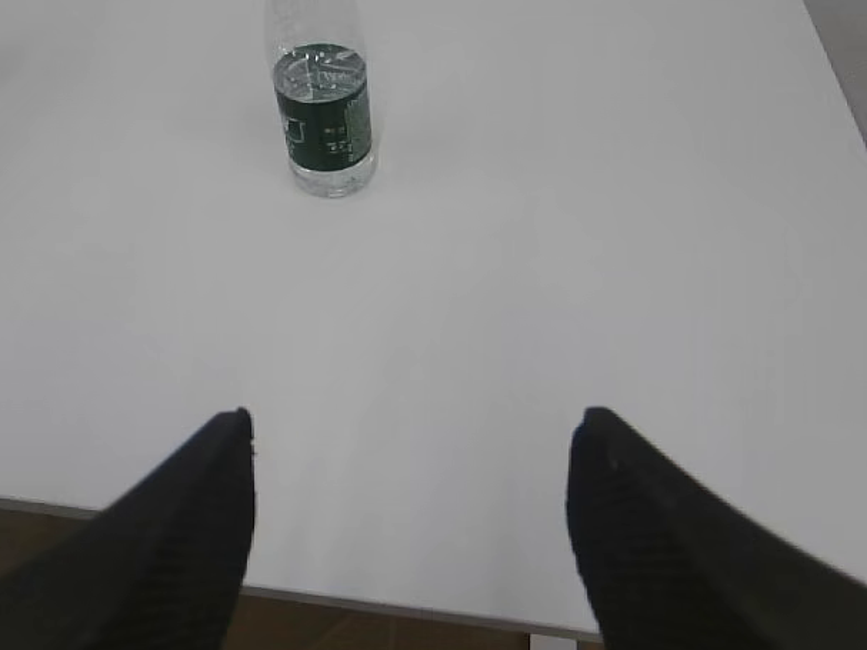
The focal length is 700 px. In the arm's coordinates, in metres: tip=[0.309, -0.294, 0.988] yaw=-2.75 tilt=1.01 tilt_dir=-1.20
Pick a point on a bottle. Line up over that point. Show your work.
Bottle: pixel (322, 86)
Where the gripper would land: (387, 623)
Gap right in the picture: about -0.038 m
Gap up in the picture: about 0.267 m
Picture right, in the arm's axes = (cos(yaw), sin(yaw)) = (cos(-2.75), sin(-2.75)) = (-0.924, -0.382)
Picture up, in the arm's axes = (-sin(yaw), cos(yaw)) = (0.382, -0.924)
Move = gap right * picture right + gap up * picture up = -0.038 * (-0.924, -0.382) + 0.267 * (0.382, -0.924) = (0.137, -0.232) m
New position = tip + move = (0.309, -0.294) + (0.137, -0.232) = (0.446, -0.526) m
Distance to move = sqrt(0.137^2 + (-0.232)^2) = 0.269 m
Lined up before moving (within 0.02 m)? 0.269 >= 0.02, so no
